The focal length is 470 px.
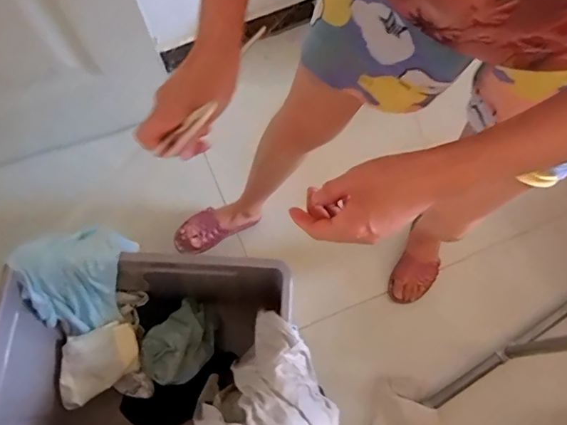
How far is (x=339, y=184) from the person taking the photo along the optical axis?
15.69 inches

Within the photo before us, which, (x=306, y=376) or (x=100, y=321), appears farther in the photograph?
(x=100, y=321)

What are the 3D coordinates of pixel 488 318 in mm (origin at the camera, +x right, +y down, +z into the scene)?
(451, 235, 1039)

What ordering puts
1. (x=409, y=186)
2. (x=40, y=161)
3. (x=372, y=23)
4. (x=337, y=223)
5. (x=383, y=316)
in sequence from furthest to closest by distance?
(x=40, y=161)
(x=383, y=316)
(x=372, y=23)
(x=337, y=223)
(x=409, y=186)

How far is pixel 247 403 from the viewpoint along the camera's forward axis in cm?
67.6

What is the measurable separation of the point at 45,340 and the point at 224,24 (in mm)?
721

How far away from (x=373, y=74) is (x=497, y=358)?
72.0 cm

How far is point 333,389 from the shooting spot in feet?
3.252

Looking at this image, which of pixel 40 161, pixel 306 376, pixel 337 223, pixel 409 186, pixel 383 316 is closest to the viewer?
pixel 409 186

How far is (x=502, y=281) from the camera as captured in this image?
1.078 metres

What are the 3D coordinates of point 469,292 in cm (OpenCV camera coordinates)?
(42.1, 18.3, 106.7)

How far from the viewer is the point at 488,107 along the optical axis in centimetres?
52.9

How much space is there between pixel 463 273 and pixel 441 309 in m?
0.101

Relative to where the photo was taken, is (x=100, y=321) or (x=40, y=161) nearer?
(x=100, y=321)

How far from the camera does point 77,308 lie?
851 mm

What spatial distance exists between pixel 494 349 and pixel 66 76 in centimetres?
115.1

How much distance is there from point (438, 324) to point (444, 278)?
0.108m

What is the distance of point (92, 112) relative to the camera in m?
1.178

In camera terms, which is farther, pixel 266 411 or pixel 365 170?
pixel 266 411

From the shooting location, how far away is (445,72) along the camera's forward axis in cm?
50.4

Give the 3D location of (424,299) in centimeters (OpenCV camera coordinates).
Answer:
(31.6, 19.6, 105.7)

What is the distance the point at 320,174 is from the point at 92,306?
59.7 cm

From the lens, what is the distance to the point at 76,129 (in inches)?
45.97
